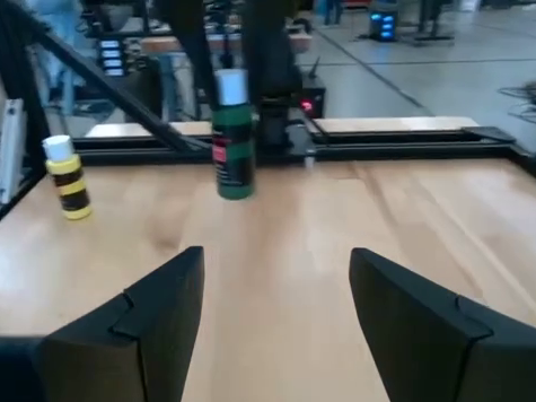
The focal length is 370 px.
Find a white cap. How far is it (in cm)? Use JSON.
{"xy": [231, 77], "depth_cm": 25.7}
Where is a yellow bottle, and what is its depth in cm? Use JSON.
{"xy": [63, 164], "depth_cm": 41.4}
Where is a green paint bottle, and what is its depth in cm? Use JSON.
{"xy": [234, 150], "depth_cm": 27.9}
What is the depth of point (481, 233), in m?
0.41
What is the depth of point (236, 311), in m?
0.32
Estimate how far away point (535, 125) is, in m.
2.86
